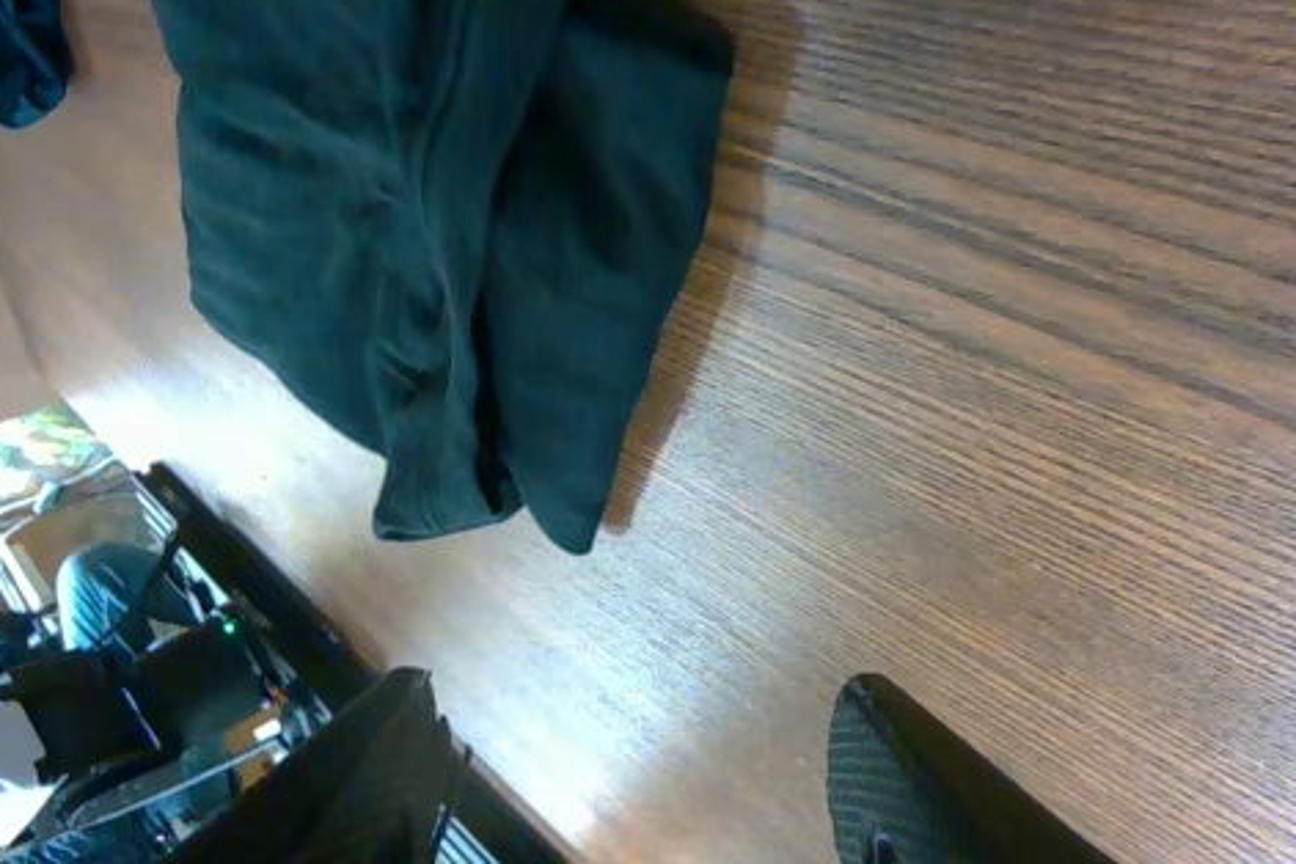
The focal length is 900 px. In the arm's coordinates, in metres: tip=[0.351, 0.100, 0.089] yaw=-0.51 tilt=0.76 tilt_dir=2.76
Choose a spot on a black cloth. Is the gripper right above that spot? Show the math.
Black cloth: at (455, 89)
Going straight down, the gripper lands at: (1020, 384)
Offset right in the image ≈ -0.114 m
Offset up in the image ≈ 0.039 m
Image right, in the arm's axes = (cos(yaw), sin(yaw)) = (cos(-0.51), sin(-0.51)) = (0.873, -0.488)
Image up, in the arm's axes = (-sin(yaw), cos(yaw)) = (0.488, 0.873)
Move = offset right · image right + offset up · image up = -0.114 · (0.873, -0.488) + 0.039 · (0.488, 0.873) = (-0.080, 0.090) m
New position = tip + move = (0.351, 0.100) + (-0.080, 0.090) = (0.271, 0.190) m
Distance to move = √((-0.080)² + 0.090²) = 0.120 m
Lined up (within 0.02 m)? 0.120 ≥ 0.02, so no
